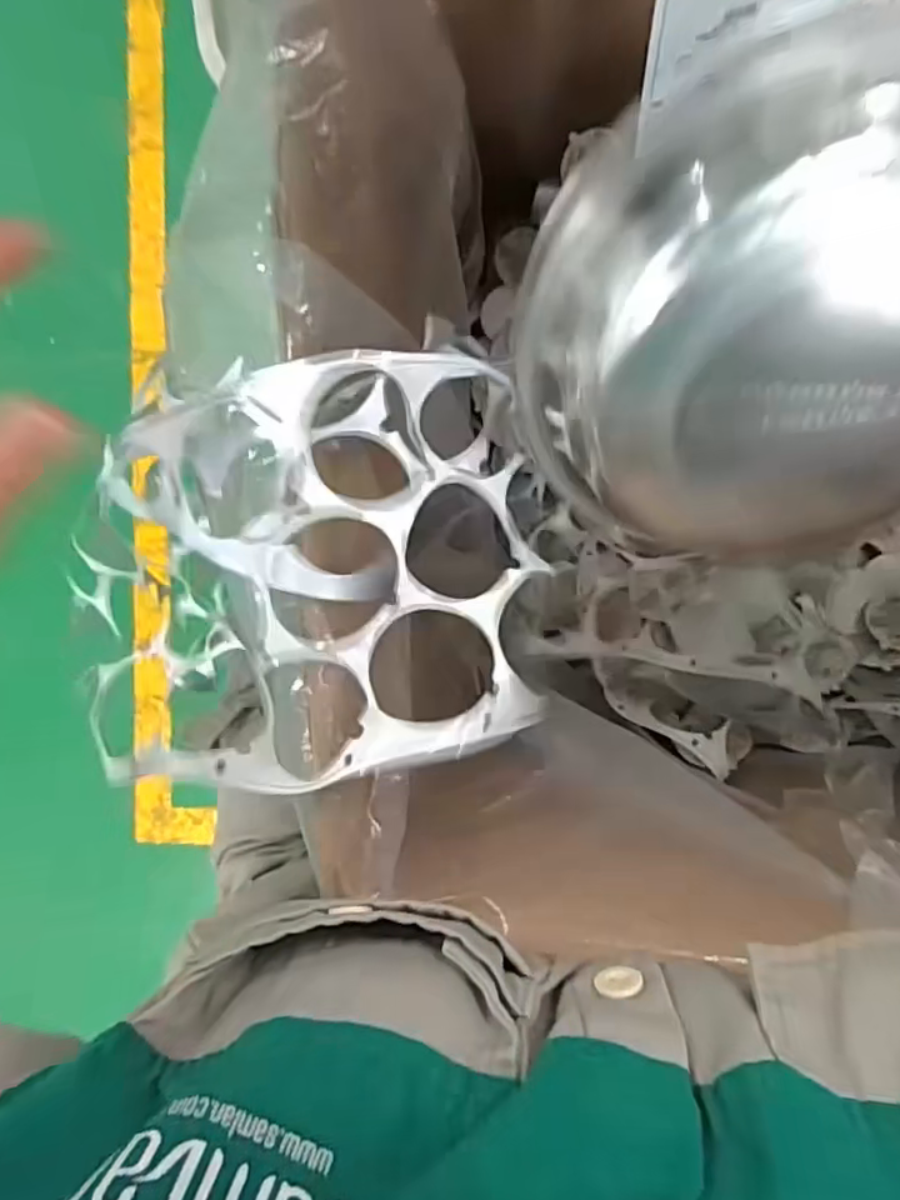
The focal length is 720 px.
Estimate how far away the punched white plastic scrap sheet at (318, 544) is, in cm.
29.1
